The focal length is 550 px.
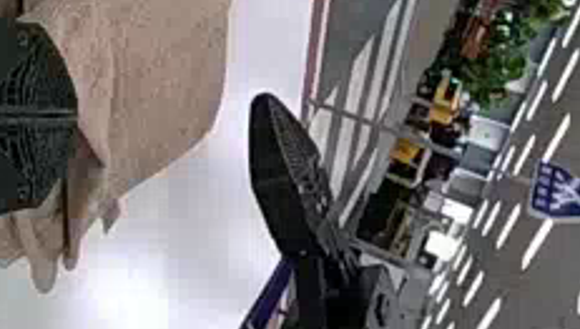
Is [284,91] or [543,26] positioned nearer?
[284,91]

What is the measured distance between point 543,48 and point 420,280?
183.67 inches

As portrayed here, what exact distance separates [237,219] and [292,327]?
344 mm

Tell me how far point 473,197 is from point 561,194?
252.46 inches

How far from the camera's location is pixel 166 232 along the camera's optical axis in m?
0.490

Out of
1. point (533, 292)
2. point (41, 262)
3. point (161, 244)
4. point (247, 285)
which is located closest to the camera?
point (41, 262)

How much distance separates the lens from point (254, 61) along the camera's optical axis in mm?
529

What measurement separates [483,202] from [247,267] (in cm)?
930.7

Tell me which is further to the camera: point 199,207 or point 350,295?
point 199,207

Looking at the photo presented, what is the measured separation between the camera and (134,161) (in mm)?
299

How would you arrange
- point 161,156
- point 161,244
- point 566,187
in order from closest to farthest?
point 161,156 → point 161,244 → point 566,187

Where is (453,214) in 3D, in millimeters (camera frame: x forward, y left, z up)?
(9479, -2741, -829)

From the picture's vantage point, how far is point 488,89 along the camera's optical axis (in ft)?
32.157

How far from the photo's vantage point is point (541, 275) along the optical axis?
670.3 centimetres

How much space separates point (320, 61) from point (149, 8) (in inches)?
134.54

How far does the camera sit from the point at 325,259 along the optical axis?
0.330 metres

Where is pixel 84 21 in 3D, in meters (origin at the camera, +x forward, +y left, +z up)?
(0.212, 0.084, 0.058)

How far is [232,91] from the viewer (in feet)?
1.671

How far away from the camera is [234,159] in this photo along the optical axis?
1.908 feet

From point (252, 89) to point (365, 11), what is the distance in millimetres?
3932

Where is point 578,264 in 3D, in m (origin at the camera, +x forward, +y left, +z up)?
(5.803, -2.932, -1.011)

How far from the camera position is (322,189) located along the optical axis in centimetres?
34.5

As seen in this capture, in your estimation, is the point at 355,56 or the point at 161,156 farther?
the point at 355,56
